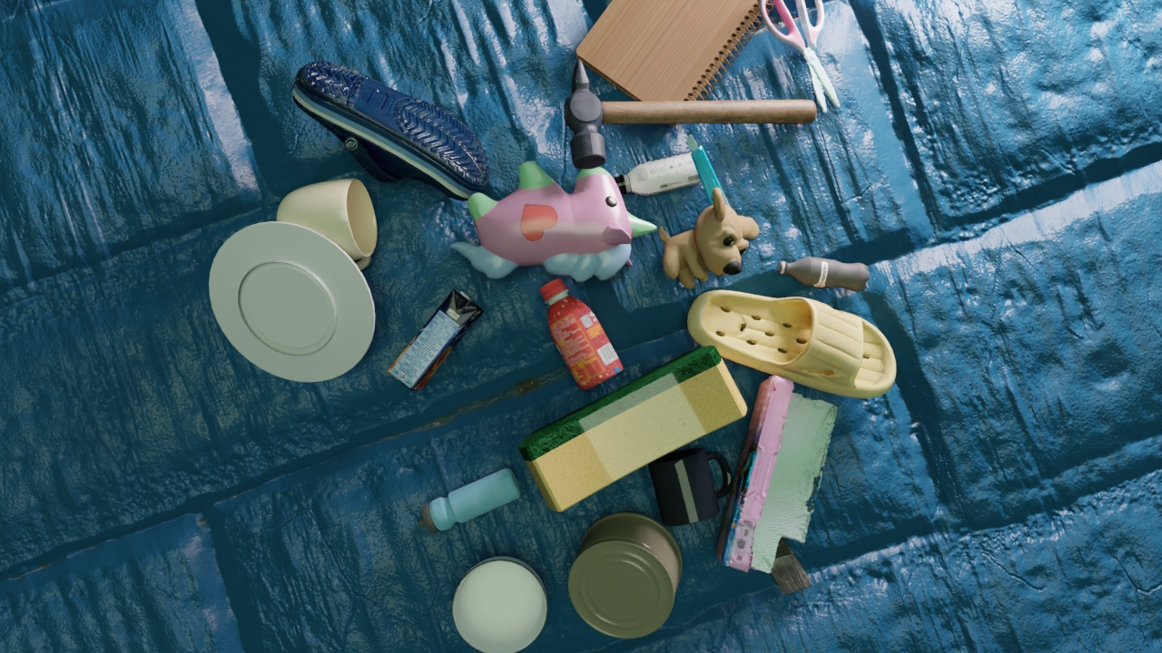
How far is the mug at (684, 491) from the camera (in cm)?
101.9
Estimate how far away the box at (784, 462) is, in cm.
99.6
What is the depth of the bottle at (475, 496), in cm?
102.5
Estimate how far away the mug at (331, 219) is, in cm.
101.3
